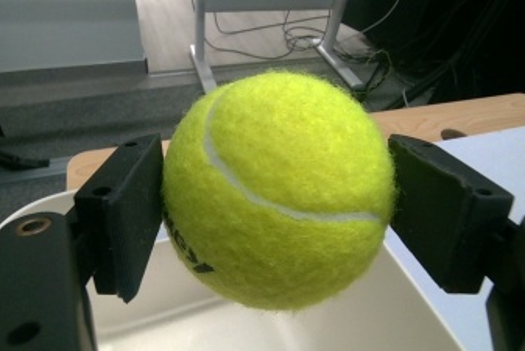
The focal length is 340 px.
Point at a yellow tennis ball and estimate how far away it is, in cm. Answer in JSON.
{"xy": [281, 187], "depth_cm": 6.3}
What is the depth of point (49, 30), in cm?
135.1
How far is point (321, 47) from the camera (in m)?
2.008
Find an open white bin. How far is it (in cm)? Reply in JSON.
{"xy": [390, 328], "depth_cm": 17.8}
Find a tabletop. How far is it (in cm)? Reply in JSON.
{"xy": [468, 113], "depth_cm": 57.6}
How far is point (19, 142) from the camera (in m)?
1.270
